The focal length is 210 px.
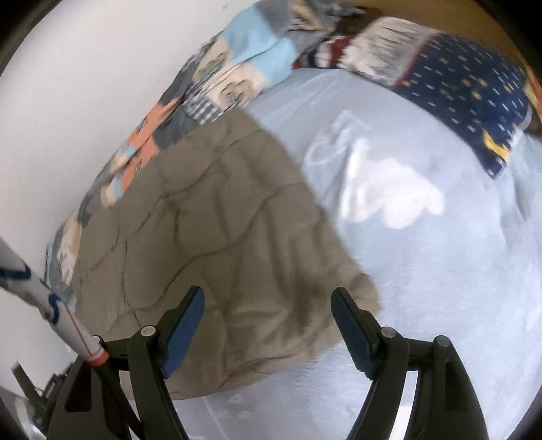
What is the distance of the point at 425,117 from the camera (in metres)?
0.215

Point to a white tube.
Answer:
(44,294)

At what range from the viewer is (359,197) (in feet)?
0.670

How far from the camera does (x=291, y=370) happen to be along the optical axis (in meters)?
0.163

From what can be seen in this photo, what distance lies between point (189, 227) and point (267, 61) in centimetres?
42.6

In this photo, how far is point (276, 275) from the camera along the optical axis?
0.162 meters

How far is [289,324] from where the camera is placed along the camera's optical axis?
14.3 centimetres

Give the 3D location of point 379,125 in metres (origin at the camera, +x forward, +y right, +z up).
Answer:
(0.245, 0.163, 0.159)

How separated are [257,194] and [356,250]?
0.105 m

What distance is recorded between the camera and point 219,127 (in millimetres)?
241

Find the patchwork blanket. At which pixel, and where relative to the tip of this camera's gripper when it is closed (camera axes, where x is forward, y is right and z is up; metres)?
(216, 78), offset (0.258, -0.124, 0.408)

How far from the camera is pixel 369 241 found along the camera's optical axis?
0.178 m

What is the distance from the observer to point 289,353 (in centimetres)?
13.0

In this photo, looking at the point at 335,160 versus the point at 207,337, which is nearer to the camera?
the point at 207,337

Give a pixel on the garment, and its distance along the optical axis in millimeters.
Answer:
[216, 244], 188 millimeters

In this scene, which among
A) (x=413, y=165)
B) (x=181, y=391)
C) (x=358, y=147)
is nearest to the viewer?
(x=181, y=391)

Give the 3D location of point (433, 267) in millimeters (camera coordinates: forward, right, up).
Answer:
(137, 142, -29)

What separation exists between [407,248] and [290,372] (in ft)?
0.509

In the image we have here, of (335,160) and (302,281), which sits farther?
(335,160)

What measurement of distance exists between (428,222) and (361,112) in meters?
0.225
